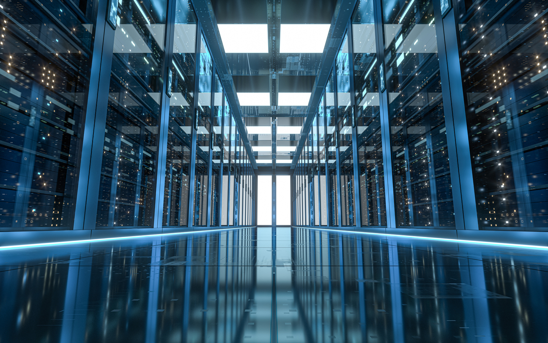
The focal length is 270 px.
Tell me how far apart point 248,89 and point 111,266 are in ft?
38.5

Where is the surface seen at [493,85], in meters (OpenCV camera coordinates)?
(2.57, -1.00, 3.15)

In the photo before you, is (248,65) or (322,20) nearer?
(322,20)

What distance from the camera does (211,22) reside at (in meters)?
8.29

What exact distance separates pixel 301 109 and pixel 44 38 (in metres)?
11.7

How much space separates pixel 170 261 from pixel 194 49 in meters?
8.05

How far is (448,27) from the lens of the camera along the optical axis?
3701mm

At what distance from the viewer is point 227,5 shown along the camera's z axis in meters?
8.01

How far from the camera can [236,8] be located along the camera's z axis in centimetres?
803

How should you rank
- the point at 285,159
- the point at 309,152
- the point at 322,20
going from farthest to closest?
the point at 285,159, the point at 309,152, the point at 322,20

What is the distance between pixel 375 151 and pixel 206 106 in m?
5.96

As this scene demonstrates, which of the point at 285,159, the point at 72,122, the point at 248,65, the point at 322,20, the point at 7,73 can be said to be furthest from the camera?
the point at 285,159

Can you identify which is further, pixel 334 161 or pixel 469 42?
pixel 334 161

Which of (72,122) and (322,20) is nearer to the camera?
(72,122)

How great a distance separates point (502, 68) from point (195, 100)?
722 cm

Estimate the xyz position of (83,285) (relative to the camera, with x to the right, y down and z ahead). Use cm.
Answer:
(-61, 36, 86)

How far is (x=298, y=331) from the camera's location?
484mm

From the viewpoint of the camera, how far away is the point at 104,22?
382 cm

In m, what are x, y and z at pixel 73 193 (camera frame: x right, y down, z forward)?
(-2.45, 0.27, 3.29)

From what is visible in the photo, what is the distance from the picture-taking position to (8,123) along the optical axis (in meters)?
2.60

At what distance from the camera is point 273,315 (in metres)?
0.59

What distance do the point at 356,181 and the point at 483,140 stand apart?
173 inches

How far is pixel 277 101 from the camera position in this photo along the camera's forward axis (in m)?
13.0
